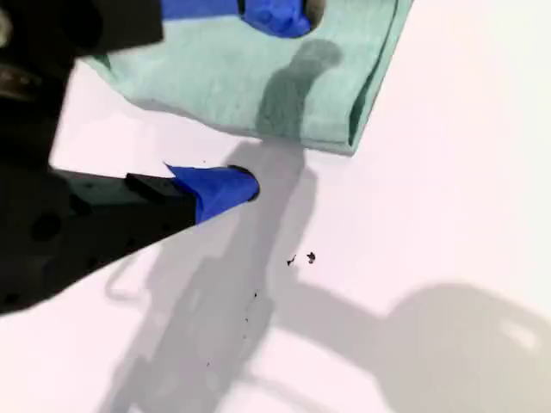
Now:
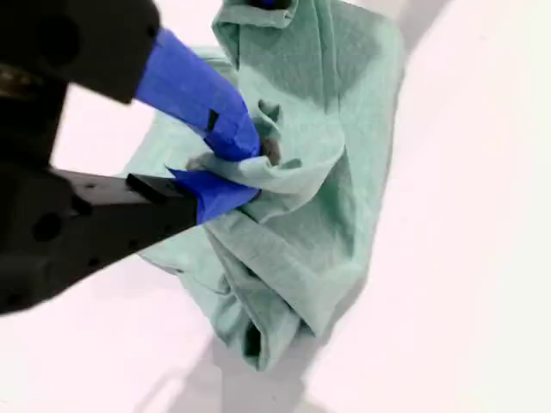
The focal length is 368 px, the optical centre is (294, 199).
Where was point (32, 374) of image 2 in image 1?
out of view
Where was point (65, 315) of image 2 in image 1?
out of view
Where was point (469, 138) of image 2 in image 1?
out of view
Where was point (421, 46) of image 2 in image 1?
out of view
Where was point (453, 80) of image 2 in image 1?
out of view
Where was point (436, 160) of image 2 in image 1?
out of view
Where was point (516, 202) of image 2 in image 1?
out of view
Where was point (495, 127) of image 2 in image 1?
out of view
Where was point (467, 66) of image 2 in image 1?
out of view
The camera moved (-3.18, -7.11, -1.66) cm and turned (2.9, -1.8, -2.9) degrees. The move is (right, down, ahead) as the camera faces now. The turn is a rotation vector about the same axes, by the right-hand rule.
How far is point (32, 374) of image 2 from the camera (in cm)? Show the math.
Same point in image 1: out of view, so can't triangulate
Estimated depth ≈ 26.2 cm
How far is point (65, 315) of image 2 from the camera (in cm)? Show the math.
Same point in image 1: out of view, so can't triangulate
Estimated depth ≈ 26.2 cm
